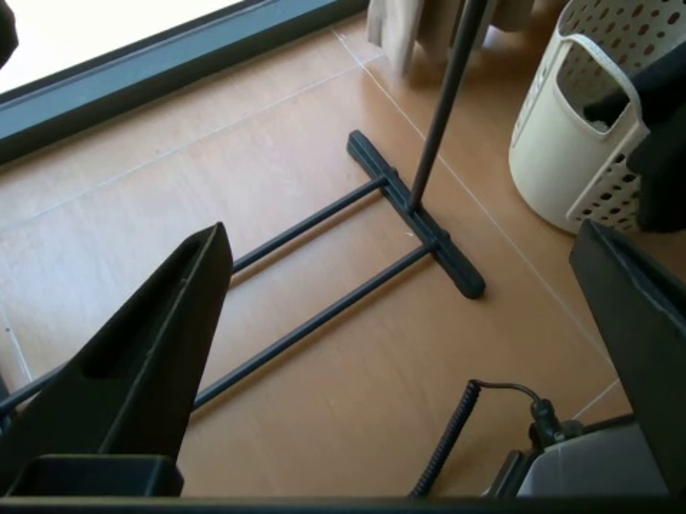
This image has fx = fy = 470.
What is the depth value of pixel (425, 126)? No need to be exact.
It's 40 in away.
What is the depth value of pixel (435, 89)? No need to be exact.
It's 41 in away.
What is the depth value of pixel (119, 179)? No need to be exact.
It's 37 in away.
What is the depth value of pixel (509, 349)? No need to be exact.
It's 32 in away.
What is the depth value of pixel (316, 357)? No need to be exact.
It's 32 in away.
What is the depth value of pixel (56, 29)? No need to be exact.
It's 36 in away.
